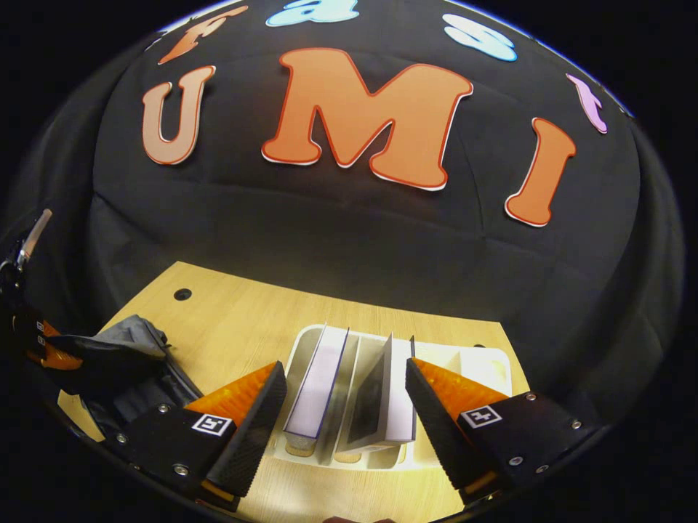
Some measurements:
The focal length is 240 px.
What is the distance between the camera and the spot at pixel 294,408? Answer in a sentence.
Its depth is about 0.155 meters.
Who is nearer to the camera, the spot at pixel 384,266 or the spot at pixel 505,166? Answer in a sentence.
The spot at pixel 505,166 is closer.
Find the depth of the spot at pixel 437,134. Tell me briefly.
Roughly 0.336 meters.
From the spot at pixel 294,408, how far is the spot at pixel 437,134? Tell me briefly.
Straight line: 0.476 meters.
